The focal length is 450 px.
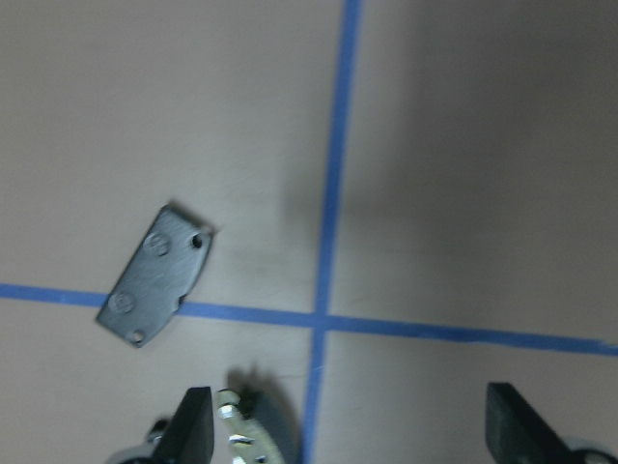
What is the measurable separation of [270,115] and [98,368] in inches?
8.17

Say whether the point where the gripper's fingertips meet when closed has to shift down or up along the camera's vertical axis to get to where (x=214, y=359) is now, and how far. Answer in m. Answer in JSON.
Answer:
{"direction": "down", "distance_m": 0.026}

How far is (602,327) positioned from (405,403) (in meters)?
0.131

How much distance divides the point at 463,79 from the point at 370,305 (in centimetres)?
14.4

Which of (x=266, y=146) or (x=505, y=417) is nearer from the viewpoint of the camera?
(x=505, y=417)

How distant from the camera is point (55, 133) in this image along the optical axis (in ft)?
0.900

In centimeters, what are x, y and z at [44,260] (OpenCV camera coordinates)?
(-17.4, 1.7, 29.2)

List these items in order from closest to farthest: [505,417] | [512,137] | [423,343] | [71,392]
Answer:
[505,417] → [512,137] → [423,343] → [71,392]

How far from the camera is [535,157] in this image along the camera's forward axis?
0.257 meters

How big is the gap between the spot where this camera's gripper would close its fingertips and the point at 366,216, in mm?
132

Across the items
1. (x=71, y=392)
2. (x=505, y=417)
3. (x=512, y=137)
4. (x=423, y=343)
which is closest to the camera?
(x=505, y=417)

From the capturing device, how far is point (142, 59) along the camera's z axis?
26.1 cm

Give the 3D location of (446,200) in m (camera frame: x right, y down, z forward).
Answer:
(0.080, -0.020, 0.265)

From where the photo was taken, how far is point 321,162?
0.266 m

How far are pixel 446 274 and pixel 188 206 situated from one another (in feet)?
0.540

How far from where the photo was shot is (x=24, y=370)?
311 millimetres

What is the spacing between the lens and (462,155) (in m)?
0.259

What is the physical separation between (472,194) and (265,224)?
0.411 feet

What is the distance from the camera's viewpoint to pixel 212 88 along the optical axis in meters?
0.262

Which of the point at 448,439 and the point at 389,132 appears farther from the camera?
the point at 448,439

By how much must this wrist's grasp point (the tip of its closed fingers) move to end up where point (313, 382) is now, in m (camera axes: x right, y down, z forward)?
(-0.011, 0.041, 0.137)

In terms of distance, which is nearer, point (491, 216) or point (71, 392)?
point (491, 216)

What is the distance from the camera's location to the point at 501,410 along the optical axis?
133 millimetres

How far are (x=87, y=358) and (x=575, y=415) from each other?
325 millimetres

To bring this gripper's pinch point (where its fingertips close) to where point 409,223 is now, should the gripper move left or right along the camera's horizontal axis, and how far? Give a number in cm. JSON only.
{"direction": "right", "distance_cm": 4.7}

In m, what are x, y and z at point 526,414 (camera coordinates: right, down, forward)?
(0.059, 0.049, 0.122)

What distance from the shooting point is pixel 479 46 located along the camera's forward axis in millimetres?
246
